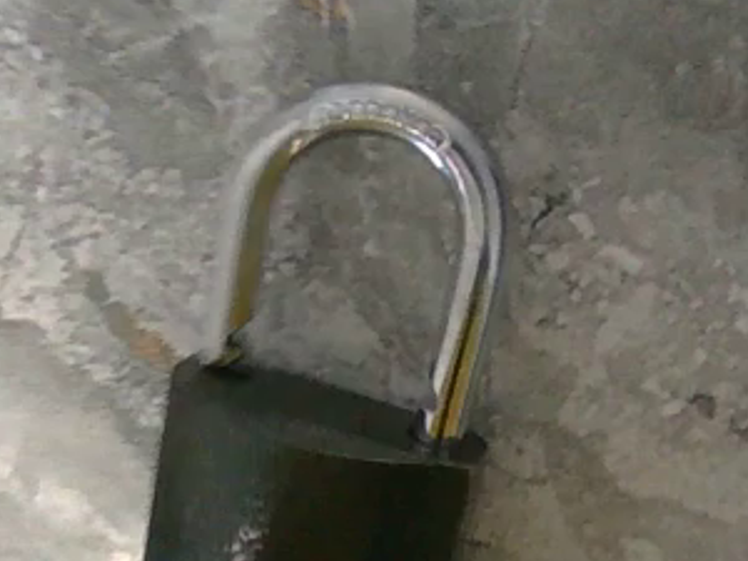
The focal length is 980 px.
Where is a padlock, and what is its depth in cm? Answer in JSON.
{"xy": [305, 522], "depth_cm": 8.9}
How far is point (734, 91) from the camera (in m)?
0.079
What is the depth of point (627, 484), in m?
0.090
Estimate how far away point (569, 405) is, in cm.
9.1
